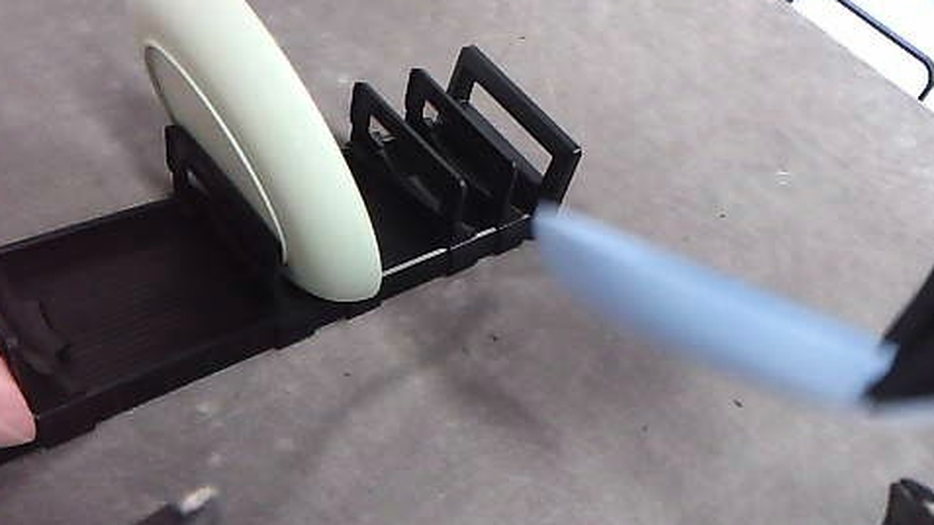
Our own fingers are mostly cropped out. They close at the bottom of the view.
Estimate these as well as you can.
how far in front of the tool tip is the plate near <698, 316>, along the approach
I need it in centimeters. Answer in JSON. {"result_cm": 23.1}
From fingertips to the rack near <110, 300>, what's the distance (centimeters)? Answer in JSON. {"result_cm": 43.1}
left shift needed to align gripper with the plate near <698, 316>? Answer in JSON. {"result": false}
